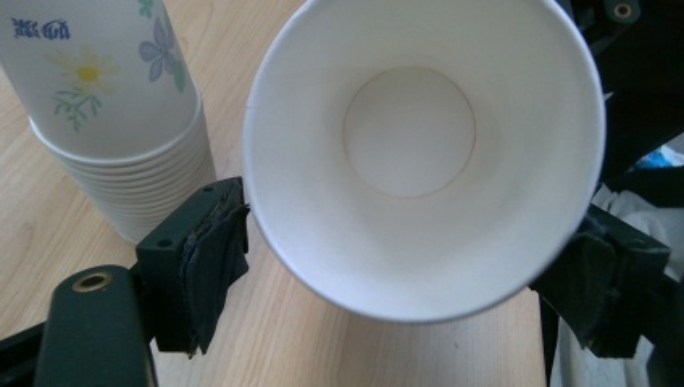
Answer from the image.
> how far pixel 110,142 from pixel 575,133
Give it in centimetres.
16.1
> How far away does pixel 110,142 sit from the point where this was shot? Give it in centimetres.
14.4
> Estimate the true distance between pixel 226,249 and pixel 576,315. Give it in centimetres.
8.2
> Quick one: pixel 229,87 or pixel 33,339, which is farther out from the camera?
pixel 229,87
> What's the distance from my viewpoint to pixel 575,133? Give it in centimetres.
7.1
